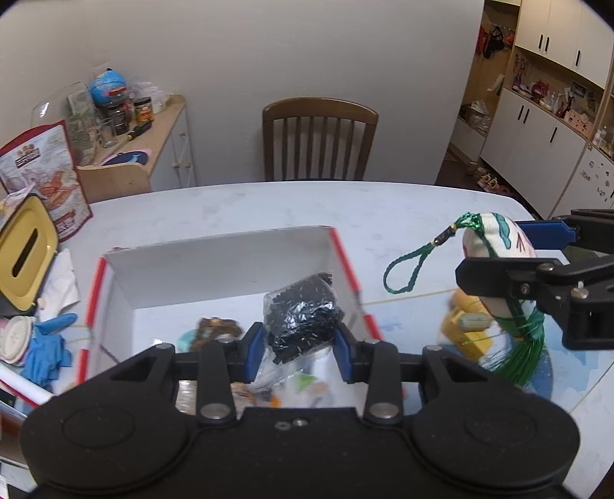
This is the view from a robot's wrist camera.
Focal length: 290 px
Could you estimate how far the marble table at 384,215 is from the camera?
a) 29.8 centimeters
b) 53.0 centimeters
b)
Could you estimate how far the open red-and-white cardboard box at 215,265 is from the camera?
a) 33.0 centimeters
b) 66.4 centimeters
c) 16.4 centimeters
d) 8.2 centimeters
a)
Could you estimate how far the surface at 486,344 is from the camera?
a) 31.6 centimeters
b) 11.5 centimeters
c) 52.3 centimeters
d) 19.0 centimeters
a)
